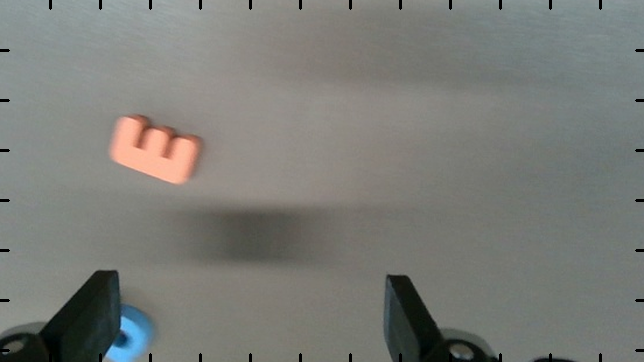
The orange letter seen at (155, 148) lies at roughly 18.4 centimetres from the camera.
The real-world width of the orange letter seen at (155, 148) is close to 2.2 centimetres.
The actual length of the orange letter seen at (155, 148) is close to 3.6 centimetres.
